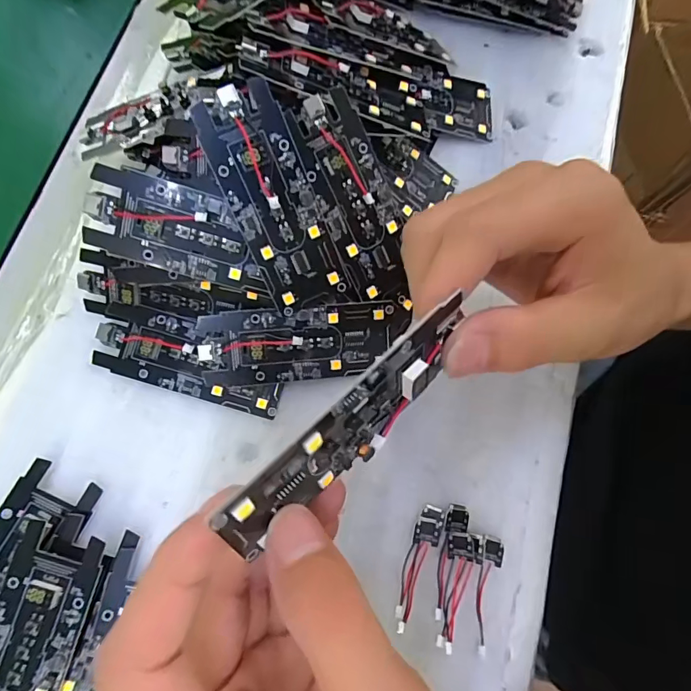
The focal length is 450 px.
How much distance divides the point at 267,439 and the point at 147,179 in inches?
5.29

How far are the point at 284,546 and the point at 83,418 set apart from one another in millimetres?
157

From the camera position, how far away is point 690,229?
0.463 m

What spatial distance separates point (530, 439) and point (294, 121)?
7.65 inches

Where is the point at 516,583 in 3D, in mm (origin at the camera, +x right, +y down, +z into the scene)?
(82, 115, 214)

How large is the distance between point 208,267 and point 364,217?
0.262ft

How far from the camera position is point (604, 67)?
1.023 feet

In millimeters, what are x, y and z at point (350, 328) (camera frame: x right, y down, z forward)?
(2, -9, 234)

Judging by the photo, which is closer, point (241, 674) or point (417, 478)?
point (241, 674)

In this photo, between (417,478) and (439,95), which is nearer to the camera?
(417,478)

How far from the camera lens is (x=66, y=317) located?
0.241 m

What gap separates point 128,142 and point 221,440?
0.558ft

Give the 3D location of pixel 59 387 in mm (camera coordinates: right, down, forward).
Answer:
(-147, 22, 227)

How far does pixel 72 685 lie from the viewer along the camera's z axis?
190 mm

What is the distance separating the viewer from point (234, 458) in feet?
0.748

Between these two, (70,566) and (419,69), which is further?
(419,69)

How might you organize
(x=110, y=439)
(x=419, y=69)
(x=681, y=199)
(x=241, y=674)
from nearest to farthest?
(x=241, y=674)
(x=110, y=439)
(x=419, y=69)
(x=681, y=199)

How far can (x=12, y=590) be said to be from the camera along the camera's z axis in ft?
0.615

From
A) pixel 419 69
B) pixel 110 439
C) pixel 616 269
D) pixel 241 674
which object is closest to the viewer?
pixel 241 674

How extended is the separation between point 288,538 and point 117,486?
13.8cm

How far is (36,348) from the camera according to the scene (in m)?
0.236

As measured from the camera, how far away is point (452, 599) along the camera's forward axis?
0.692 ft

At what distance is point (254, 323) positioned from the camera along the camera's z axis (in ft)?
0.736
